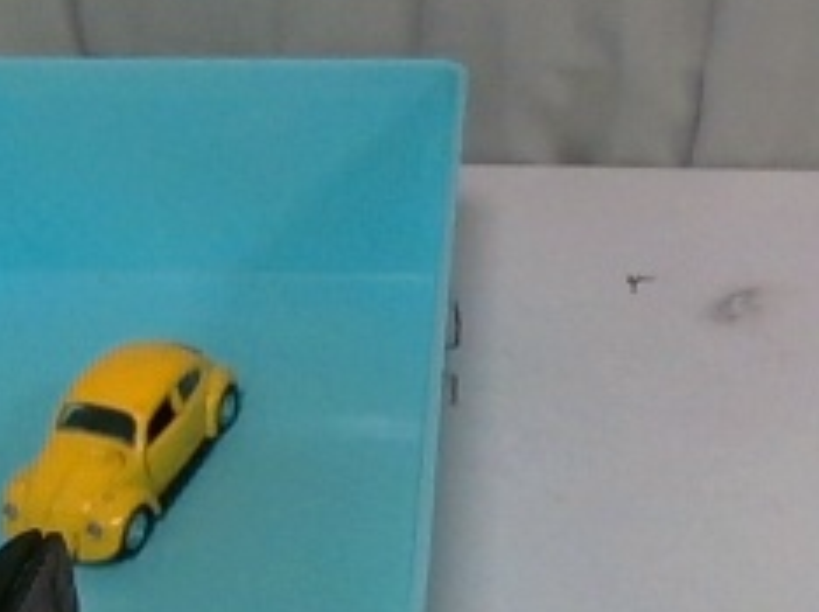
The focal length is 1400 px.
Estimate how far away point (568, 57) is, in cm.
63.1
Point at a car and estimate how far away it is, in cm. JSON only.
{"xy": [145, 410], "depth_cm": 45.5}
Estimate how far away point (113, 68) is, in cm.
58.1
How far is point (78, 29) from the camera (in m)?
0.626
